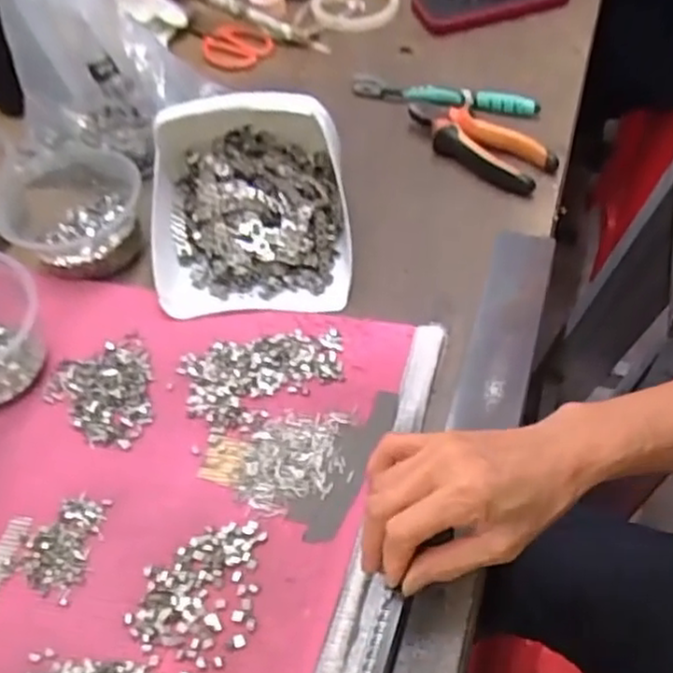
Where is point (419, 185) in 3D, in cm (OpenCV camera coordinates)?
(7.9, -13.0, 67.7)

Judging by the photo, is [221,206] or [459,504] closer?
[459,504]

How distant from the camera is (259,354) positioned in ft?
1.736

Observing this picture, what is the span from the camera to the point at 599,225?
5.516 feet

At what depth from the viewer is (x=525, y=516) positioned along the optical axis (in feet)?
1.155

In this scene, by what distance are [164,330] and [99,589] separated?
0.208 meters

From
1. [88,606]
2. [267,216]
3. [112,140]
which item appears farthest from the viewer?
[112,140]

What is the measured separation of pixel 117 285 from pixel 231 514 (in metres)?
0.238

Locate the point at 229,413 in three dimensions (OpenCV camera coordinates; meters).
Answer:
(-0.073, 0.057, 0.507)

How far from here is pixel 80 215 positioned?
66.3 cm

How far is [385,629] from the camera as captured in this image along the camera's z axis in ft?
1.214

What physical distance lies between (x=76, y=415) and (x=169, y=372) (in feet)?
0.229

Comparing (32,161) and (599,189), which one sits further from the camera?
(599,189)

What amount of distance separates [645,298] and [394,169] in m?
0.459

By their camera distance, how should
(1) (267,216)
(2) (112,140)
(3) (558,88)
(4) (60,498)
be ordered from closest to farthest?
(4) (60,498), (1) (267,216), (2) (112,140), (3) (558,88)

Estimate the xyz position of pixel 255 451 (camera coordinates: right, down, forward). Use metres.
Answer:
(-0.053, 0.080, 0.481)

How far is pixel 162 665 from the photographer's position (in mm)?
390

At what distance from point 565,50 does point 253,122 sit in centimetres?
37.7

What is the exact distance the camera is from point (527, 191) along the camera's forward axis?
64.4 cm

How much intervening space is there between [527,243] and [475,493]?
0.991ft

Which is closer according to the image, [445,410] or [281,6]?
[445,410]

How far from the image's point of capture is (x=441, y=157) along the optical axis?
27.17 inches

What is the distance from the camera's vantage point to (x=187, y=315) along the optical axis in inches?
22.78
